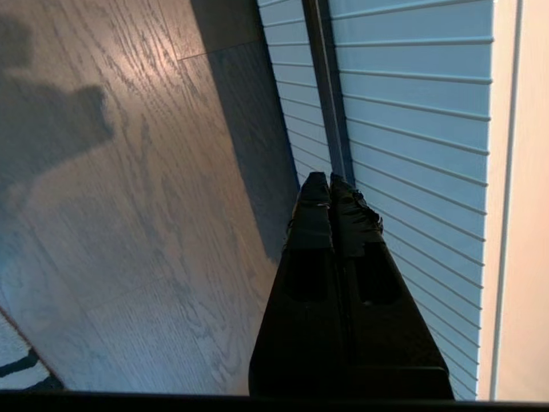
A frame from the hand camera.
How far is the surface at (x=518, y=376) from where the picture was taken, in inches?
13.5
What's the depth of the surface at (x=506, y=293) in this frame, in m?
0.270
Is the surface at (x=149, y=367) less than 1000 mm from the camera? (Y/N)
Y.
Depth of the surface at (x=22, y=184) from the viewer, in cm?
49.2
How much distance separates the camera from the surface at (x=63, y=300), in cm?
56.1
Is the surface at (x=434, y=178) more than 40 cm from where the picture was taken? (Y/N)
N.
